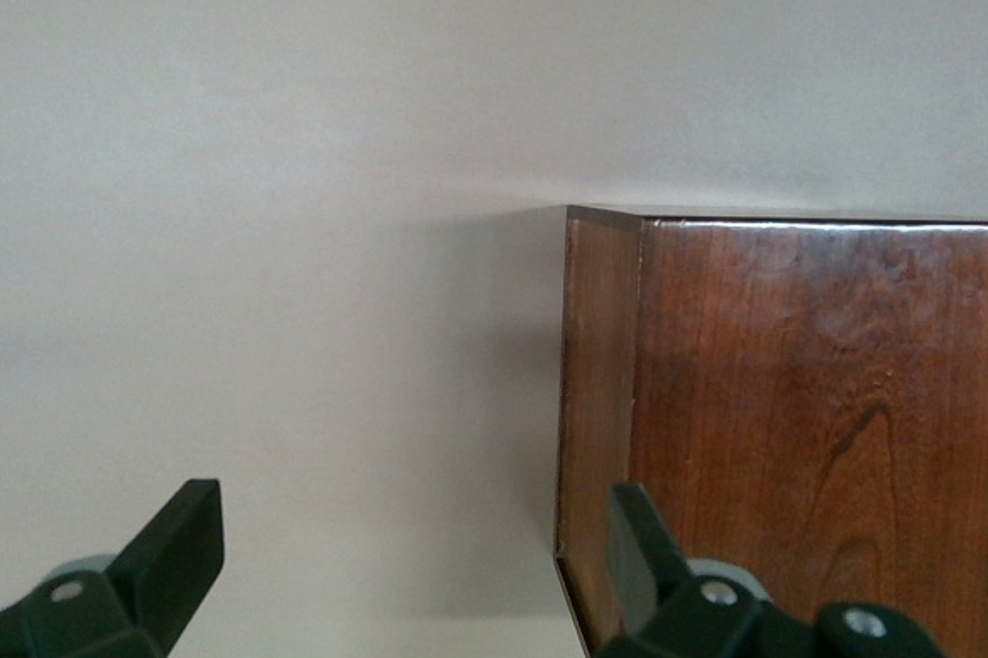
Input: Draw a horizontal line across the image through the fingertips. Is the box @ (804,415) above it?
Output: yes
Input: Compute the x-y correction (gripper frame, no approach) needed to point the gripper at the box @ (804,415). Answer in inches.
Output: 9 in right and 2 in down
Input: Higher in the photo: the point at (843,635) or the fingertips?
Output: the fingertips
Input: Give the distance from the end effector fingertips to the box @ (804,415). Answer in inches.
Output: approximately 13 in
